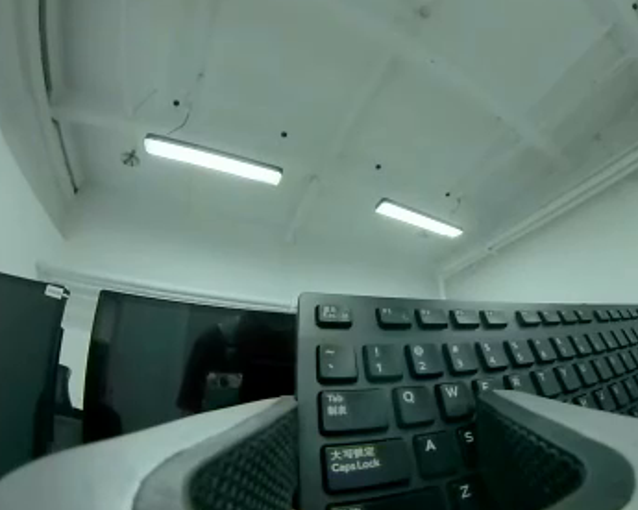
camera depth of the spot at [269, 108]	2.53 meters
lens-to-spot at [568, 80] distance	1.74 meters
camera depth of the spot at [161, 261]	3.18 meters
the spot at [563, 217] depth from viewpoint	2.58 meters
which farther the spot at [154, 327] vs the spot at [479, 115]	the spot at [479, 115]
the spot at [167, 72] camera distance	2.21 meters
